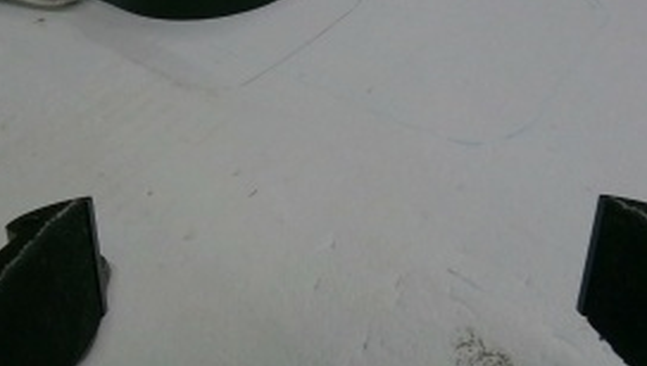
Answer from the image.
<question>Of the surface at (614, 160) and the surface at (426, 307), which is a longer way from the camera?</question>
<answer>It's the surface at (614, 160).</answer>
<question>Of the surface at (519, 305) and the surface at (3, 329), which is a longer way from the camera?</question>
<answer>It's the surface at (519, 305).</answer>
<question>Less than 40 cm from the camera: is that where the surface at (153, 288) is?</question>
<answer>yes</answer>
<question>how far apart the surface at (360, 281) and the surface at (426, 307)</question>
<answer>2.4 cm or so.</answer>
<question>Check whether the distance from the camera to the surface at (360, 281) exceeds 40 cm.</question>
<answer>no</answer>
